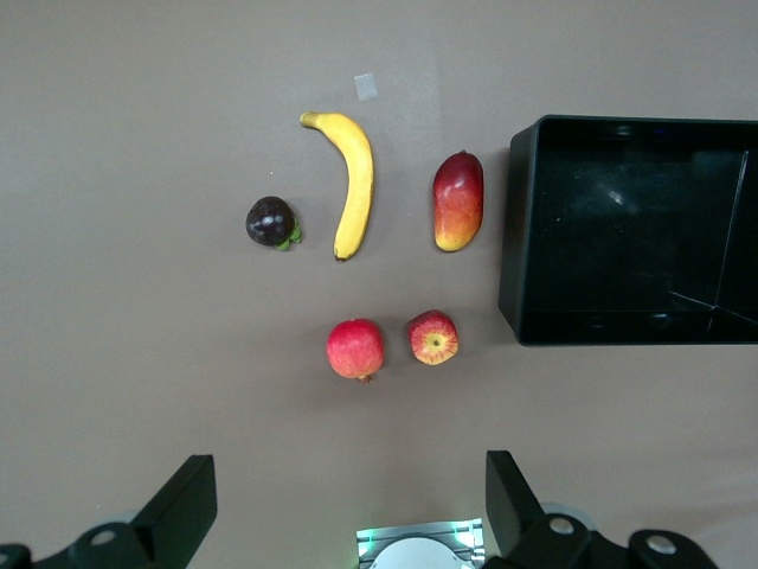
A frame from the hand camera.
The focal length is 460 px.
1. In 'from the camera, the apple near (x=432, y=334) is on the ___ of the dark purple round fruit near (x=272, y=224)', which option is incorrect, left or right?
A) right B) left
B) left
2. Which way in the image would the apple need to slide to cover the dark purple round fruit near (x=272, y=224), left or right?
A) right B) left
B) left
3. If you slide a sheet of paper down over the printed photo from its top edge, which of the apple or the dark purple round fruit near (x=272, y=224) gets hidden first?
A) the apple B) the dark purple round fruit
B) the dark purple round fruit
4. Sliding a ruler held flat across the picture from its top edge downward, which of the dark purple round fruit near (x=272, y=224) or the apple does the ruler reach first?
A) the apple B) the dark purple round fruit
B) the dark purple round fruit
